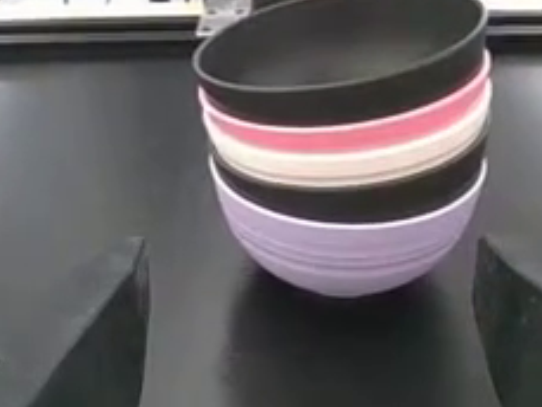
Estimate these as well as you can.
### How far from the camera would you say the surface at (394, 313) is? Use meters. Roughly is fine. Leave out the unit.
0.43

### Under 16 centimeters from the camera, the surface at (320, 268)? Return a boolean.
False

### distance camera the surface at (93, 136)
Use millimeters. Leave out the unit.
625

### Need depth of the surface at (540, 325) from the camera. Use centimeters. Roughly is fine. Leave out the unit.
9

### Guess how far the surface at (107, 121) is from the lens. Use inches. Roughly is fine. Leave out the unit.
25

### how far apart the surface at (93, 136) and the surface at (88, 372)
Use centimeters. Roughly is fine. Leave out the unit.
57

